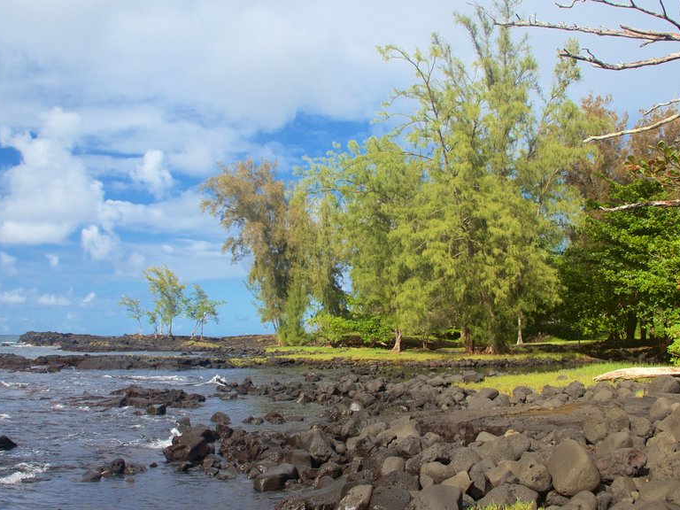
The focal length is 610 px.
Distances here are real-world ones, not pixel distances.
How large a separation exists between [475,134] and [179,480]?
26.7m

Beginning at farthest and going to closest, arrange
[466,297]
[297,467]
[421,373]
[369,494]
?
[466,297], [421,373], [297,467], [369,494]

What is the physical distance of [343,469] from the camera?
1066cm

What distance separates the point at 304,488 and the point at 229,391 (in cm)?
1365

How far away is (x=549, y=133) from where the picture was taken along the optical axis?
113 feet

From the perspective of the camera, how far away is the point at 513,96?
3392 centimetres

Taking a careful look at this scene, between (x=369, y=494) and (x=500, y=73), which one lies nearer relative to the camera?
(x=369, y=494)

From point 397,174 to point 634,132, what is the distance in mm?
30001

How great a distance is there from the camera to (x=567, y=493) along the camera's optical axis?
7.48 m

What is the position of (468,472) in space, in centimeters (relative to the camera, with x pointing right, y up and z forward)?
(183, -308, 862)

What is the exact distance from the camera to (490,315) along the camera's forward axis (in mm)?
32493

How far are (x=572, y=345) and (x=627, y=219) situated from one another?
45.8 ft

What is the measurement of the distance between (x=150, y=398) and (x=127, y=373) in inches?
542

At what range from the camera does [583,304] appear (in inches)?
1296

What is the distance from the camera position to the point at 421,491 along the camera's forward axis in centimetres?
780

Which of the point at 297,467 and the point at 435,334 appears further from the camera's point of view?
the point at 435,334

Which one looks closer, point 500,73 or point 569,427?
point 569,427

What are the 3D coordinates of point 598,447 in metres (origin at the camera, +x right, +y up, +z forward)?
(3.78, -2.81, 8.86)

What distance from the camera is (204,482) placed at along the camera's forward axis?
10.6m

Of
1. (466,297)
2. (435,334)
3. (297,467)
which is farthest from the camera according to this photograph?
(435,334)

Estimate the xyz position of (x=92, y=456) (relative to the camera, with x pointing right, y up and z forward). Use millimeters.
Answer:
(-5188, -4224, 12828)

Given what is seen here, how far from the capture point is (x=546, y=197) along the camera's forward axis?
33432 millimetres

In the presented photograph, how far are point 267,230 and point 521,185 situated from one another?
78.7 ft
